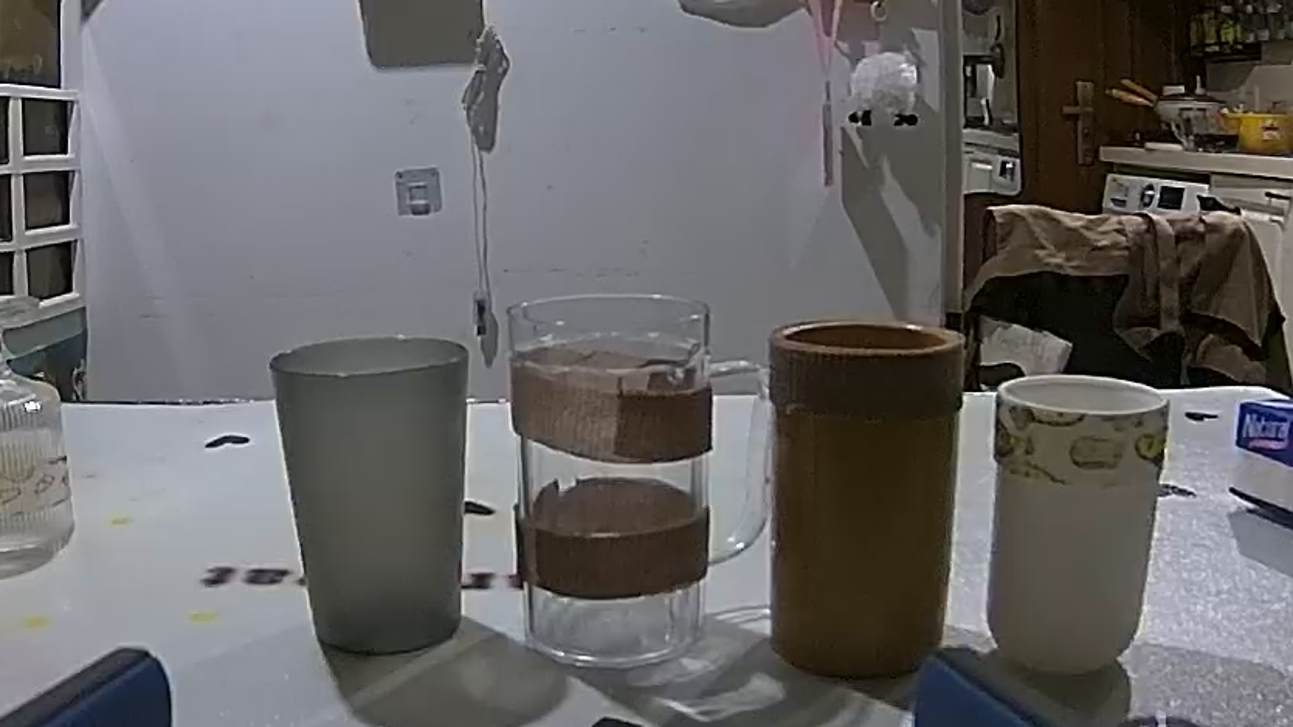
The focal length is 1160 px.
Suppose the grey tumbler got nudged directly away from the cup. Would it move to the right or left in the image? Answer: left
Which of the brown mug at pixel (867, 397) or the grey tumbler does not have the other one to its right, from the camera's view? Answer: the brown mug
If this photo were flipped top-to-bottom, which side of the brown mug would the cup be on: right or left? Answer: right
